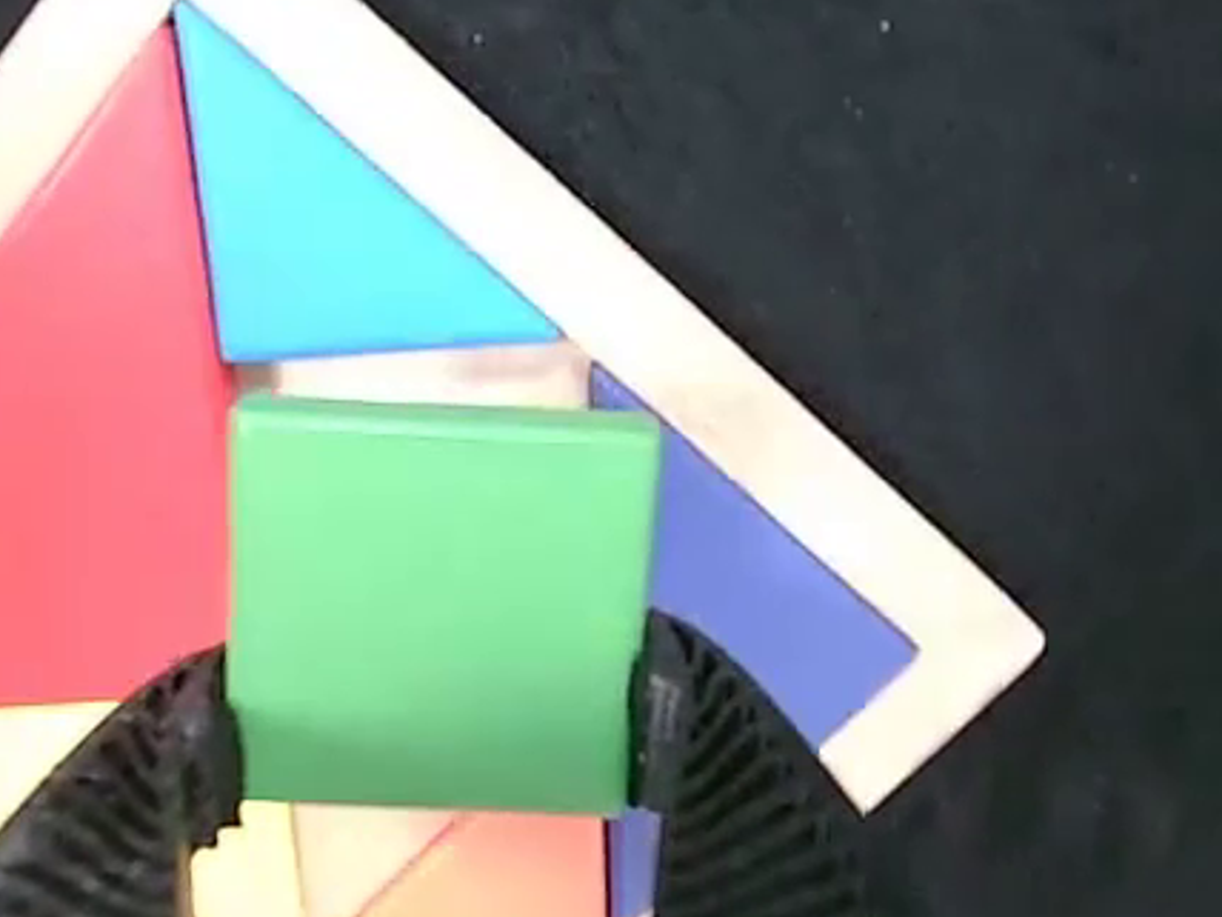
- For the red triangle to have a larger x coordinate than the green square, which way must the x-axis increase across the image: left or right?
= left
- Suppose the red triangle is dragged straight away from the green square. Which way does it move in the camera's view, right or left?
= left
